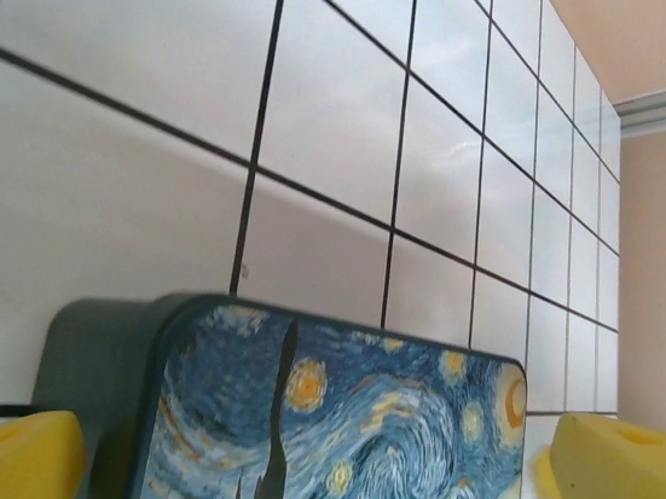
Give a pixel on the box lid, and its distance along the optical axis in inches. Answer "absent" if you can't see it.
(326, 452), 5 inches
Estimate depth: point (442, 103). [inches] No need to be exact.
about 13 inches
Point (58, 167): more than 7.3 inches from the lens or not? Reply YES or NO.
NO
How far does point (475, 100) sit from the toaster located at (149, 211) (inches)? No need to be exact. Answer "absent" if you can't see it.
absent
